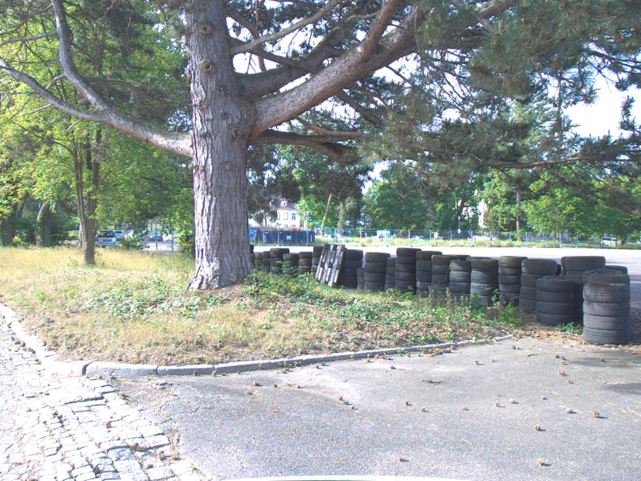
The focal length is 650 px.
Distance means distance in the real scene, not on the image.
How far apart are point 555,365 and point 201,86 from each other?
6.93m

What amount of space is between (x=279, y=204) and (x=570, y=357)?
416 inches

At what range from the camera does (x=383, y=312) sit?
409 inches

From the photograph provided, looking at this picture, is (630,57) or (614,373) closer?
(630,57)

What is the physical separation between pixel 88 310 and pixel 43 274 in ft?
27.3

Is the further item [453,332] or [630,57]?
[453,332]

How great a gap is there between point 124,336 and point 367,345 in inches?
118

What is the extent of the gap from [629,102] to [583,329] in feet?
13.3

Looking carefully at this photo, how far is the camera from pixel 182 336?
7.81 meters

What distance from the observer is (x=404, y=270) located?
15.6 metres

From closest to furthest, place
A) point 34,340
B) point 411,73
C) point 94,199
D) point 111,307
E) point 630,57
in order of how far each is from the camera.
1. point 630,57
2. point 411,73
3. point 34,340
4. point 111,307
5. point 94,199

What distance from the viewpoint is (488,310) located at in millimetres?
11711

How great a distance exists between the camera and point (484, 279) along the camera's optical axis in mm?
13444

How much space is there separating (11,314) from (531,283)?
31.8ft

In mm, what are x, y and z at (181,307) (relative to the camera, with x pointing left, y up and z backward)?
(2124, -974, -9877)

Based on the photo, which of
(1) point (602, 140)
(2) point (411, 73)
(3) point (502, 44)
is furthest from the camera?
(1) point (602, 140)

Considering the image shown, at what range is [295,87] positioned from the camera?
10801 mm

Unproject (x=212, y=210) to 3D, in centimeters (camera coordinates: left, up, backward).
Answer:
(181, 48, -1081)

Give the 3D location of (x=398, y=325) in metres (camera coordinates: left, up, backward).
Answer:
(-1.09, -1.13, -9.09)

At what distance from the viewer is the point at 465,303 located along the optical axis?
11.9 metres

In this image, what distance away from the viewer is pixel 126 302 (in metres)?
11.1

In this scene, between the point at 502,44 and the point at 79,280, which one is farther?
the point at 79,280

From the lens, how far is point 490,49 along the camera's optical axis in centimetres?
456
